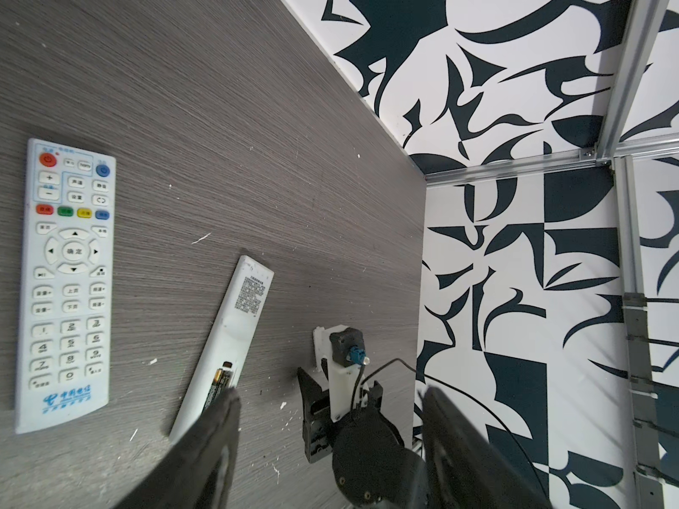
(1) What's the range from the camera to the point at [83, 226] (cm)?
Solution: 20.2 cm
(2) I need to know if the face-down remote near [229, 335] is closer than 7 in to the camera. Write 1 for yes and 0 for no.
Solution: 0
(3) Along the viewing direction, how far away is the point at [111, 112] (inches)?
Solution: 9.0 in
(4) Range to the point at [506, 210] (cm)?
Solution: 81.5 cm
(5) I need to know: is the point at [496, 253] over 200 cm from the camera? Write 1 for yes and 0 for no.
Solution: 0
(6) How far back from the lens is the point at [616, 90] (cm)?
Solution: 50.4 cm
